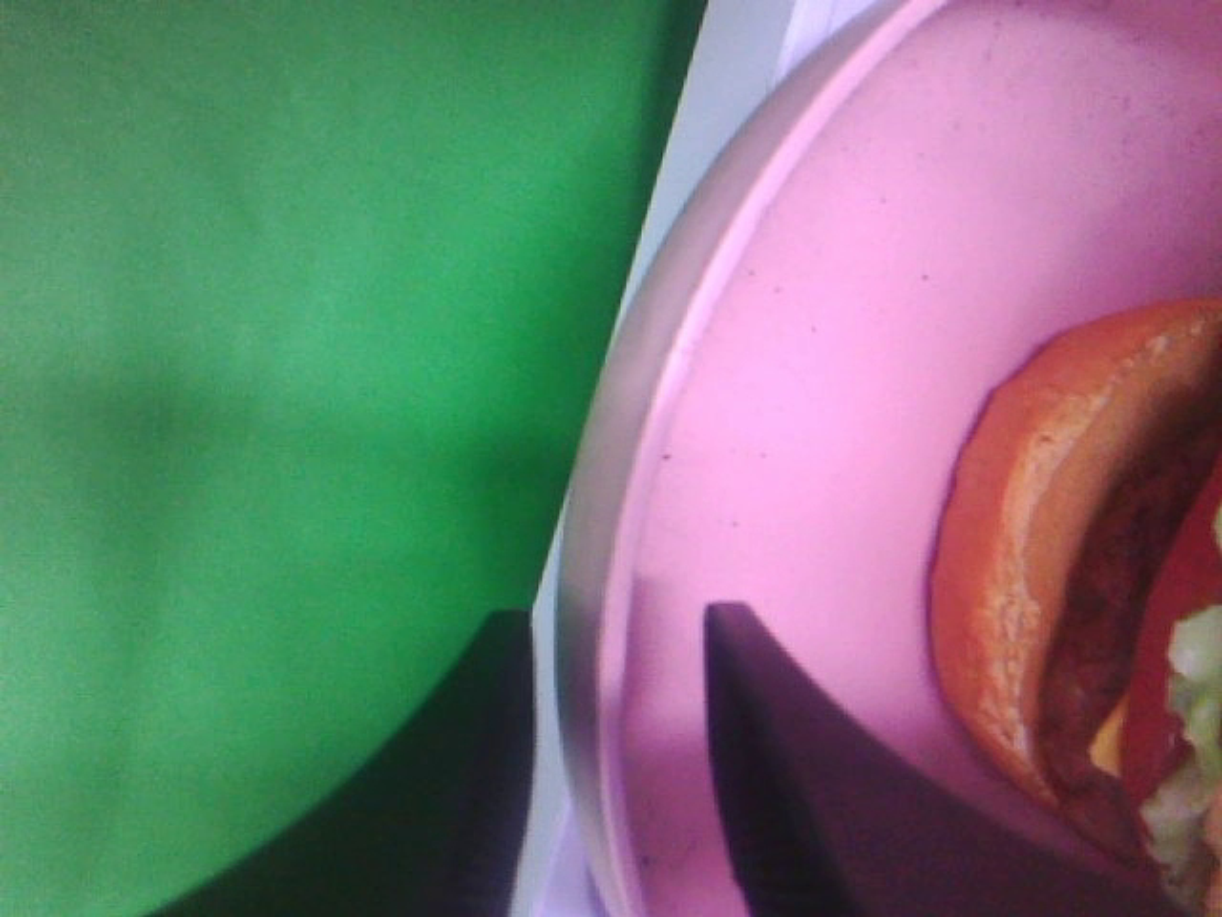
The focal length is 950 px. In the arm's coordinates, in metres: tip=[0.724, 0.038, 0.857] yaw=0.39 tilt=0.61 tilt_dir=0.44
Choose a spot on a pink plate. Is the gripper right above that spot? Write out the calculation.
Pink plate: pixel (821, 287)
Where the gripper would land: (608, 708)
Offset right in the image ≈ 0.055 m
Offset up in the image ≈ 0.045 m
Image right, in the arm's axes = (cos(yaw), sin(yaw)) = (cos(0.39), sin(0.39)) = (0.925, 0.380)
Image up, in the arm's axes = (-sin(yaw), cos(yaw)) = (-0.380, 0.925)
Move = offset right * image right + offset up * image up = 0.055 * (0.925, 0.380) + 0.045 * (-0.380, 0.925) = (0.034, 0.063) m
Target = tip + move = (0.724, 0.038) + (0.034, 0.063) = (0.758, 0.101) m
Length of the move = sqrt(0.034^2 + 0.063^2) = 0.072 m
Lined up (within 0.02 m)? 0.072 >= 0.02, so no
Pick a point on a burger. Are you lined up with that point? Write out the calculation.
Burger: pixel (1089, 575)
Where the gripper would land: (608, 708)
Offset right in the image ≈ 0.097 m
Offset up in the image ≈ -0.005 m (as if seen from straight overhead; perspective puts the point's pixel above the landing spot)
Image right, in the arm's axes = (cos(yaw), sin(yaw)) = (cos(0.39), sin(0.39)) = (0.925, 0.380)
Image up, in the arm's axes = (-sin(yaw), cos(yaw)) = (-0.380, 0.925)
Move = offset right * image right + offset up * image up = 0.097 * (0.925, 0.380) + (-0.005) * (-0.380, 0.925) = (0.092, 0.032) m
Target = tip + move = (0.724, 0.038) + (0.092, 0.032) = (0.816, 0.070) m
Length of the move = sqrt(0.092^2 + 0.032^2) = 0.097 m
Lined up (within 0.02 m)? 0.097 >= 0.02, so no
